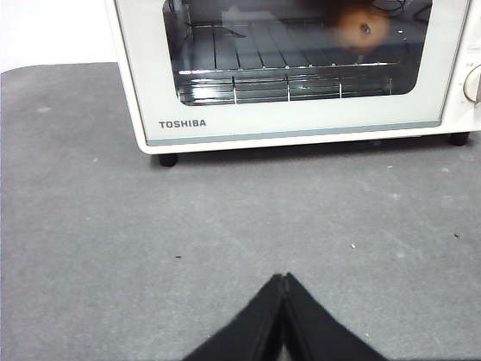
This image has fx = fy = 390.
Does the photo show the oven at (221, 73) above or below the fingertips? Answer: Above
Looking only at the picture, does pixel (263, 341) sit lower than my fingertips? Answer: Yes
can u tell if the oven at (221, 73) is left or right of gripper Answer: Left
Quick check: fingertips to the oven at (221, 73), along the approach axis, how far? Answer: 253 millimetres
